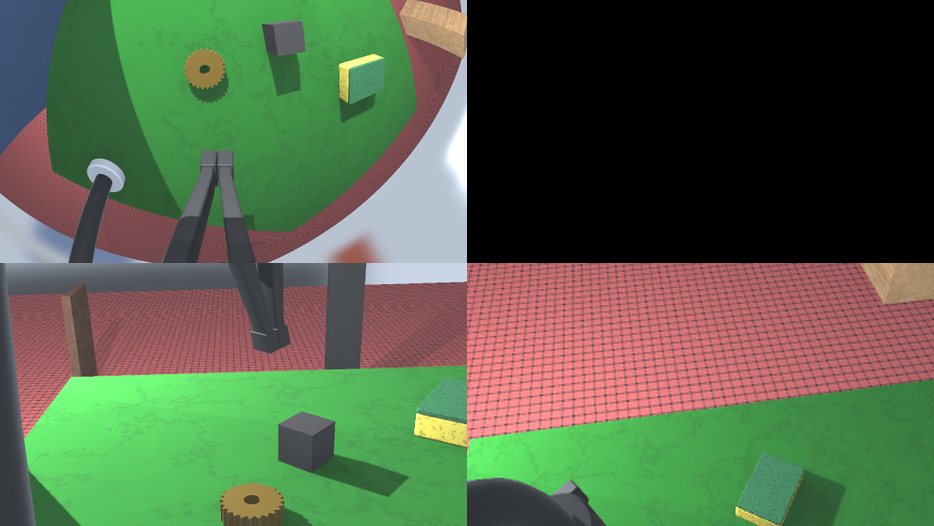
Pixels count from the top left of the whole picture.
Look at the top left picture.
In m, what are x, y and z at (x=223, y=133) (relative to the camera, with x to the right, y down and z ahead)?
(-0.018, 0.003, 0.298)

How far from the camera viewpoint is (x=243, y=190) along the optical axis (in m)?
0.408

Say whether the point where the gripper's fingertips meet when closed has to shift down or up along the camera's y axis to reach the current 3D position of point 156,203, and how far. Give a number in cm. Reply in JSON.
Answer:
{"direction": "down", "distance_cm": 16.2}

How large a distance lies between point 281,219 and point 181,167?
0.441m

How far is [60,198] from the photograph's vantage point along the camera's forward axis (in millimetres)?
1306

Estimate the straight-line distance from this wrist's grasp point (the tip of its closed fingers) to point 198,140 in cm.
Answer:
18.9

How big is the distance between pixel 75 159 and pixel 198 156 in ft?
0.931

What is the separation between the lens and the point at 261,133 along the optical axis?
0.313 meters

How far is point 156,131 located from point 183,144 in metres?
0.053

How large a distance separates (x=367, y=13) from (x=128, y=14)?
0.395m

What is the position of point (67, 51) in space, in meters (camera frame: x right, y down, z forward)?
(-0.254, -0.122, 0.157)

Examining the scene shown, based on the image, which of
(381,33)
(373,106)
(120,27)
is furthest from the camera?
(373,106)

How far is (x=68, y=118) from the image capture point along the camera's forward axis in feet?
0.707

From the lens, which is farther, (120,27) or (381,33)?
(381,33)

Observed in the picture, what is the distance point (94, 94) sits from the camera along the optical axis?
0.687 ft

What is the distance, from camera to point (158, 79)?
0.224 m

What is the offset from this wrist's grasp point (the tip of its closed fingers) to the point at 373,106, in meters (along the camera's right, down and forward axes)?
(0.361, -0.083, 0.219)

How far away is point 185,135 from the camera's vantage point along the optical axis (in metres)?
0.286

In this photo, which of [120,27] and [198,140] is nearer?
[120,27]

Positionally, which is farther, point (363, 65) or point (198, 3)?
point (363, 65)

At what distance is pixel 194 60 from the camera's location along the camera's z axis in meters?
0.205

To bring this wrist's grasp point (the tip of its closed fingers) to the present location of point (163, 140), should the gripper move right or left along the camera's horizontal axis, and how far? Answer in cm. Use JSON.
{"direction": "left", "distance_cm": 11.1}

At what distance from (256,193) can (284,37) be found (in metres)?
0.367

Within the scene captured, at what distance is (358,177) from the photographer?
532 millimetres

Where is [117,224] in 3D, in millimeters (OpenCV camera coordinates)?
(-1566, 1252, 1728)

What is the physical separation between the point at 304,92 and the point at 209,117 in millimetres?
168

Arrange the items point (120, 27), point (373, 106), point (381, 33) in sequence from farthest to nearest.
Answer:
point (373, 106)
point (381, 33)
point (120, 27)
